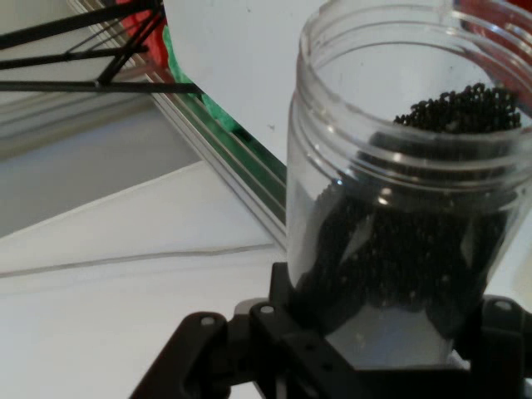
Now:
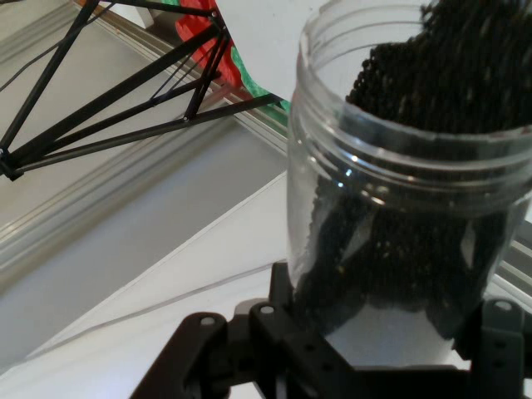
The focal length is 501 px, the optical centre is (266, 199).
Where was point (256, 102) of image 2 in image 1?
[177, 88]
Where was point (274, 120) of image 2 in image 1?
[192, 112]
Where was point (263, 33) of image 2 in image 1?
[200, 21]
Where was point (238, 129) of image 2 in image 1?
[153, 110]
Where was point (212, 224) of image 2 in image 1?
[99, 200]
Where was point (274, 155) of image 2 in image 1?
[183, 146]
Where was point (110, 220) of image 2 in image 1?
out of view
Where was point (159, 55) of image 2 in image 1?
[86, 9]
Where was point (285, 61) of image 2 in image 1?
[216, 55]
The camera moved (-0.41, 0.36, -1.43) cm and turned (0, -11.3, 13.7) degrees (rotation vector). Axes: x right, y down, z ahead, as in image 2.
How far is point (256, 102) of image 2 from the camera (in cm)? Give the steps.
Same point in image 1: (177, 88)
Lens distortion: small
With the camera's turn undone = (177, 88) rotated by (0, 11.3, -13.7) degrees = (253, 102)
Parallax in x = 253 - 256 = -3 px, too small to triangulate
Depth by eye ≈ 81.9 cm
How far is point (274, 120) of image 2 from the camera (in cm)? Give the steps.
Same point in image 1: (192, 112)
Lens distortion: small
With the camera's turn undone = (192, 112) rotated by (0, 11.3, -13.7) degrees = (272, 121)
Parallax in x = 272 - 274 = -2 px, too small to triangulate
Depth by eye ≈ 97.1 cm
